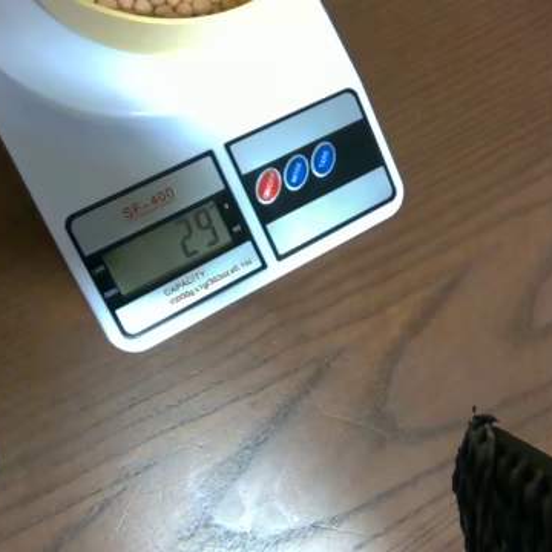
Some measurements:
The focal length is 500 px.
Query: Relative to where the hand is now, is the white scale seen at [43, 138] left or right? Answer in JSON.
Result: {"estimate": "left"}
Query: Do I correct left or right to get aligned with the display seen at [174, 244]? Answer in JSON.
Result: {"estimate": "left"}
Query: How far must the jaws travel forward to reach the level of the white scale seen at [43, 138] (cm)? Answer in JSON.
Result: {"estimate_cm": 12.5}
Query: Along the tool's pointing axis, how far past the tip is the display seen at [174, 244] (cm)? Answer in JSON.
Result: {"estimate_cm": 12.0}
